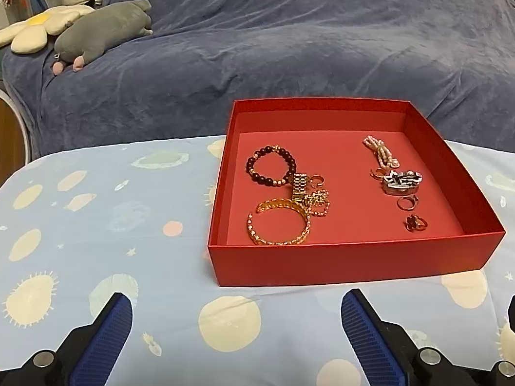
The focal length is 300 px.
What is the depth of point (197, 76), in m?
0.770
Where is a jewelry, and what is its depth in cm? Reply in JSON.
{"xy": [280, 152], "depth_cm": 35.0}
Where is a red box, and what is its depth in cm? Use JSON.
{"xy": [359, 253], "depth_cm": 19.4}
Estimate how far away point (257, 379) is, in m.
0.177
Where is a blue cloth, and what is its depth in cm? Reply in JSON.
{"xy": [261, 11], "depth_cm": 93.4}
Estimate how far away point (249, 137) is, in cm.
38.6
